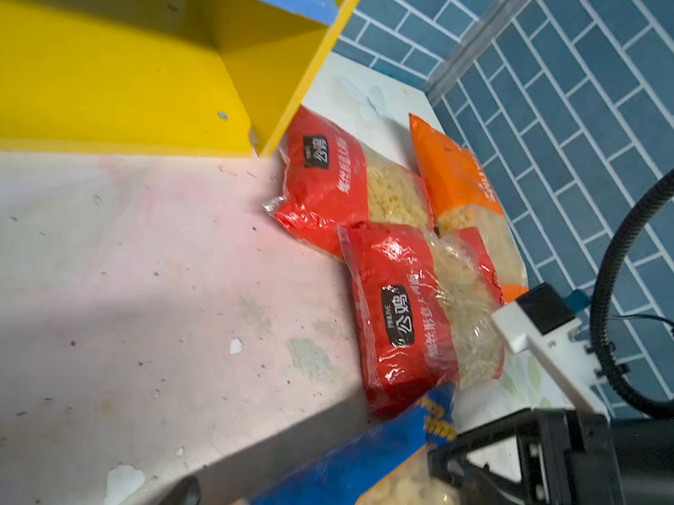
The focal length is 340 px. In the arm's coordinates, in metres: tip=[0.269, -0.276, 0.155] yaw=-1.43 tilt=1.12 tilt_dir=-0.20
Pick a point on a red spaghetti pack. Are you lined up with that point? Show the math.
Red spaghetti pack: at (428, 295)
Where the gripper would land if lowered vertically: (181, 502)
Error right in the picture ≈ 0.174 m
Error up in the picture ≈ 0.155 m
Picture right, in the arm's axes = (cos(yaw), sin(yaw)) = (cos(-1.43), sin(-1.43)) = (0.140, -0.990)
Picture up, in the arm's axes = (-sin(yaw), cos(yaw)) = (0.990, 0.140)
Move = error right * picture right + error up * picture up = 0.174 * (0.140, -0.990) + 0.155 * (0.990, 0.140) = (0.178, -0.151) m
Target = tip + move = (0.269, -0.276) + (0.178, -0.151) = (0.447, -0.427) m
Distance to move = sqrt(0.178^2 + (-0.151)^2) = 0.233 m
Lined up (within 0.02 m)? 0.233 >= 0.02, so no
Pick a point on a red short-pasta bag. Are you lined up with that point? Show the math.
Red short-pasta bag: at (344, 186)
Where the gripper would land if lowered vertically: (181, 502)
Error right in the picture ≈ 0.087 m
Error up in the picture ≈ 0.247 m
Picture right, in the arm's axes = (cos(yaw), sin(yaw)) = (cos(-1.43), sin(-1.43)) = (0.140, -0.990)
Picture up, in the arm's axes = (-sin(yaw), cos(yaw)) = (0.990, 0.140)
Move = error right * picture right + error up * picture up = 0.087 * (0.140, -0.990) + 0.247 * (0.990, 0.140) = (0.257, -0.052) m
Target = tip + move = (0.269, -0.276) + (0.257, -0.052) = (0.526, -0.328) m
Distance to move = sqrt(0.257^2 + (-0.052)^2) = 0.262 m
Lined up (within 0.02 m)? 0.262 >= 0.02, so no
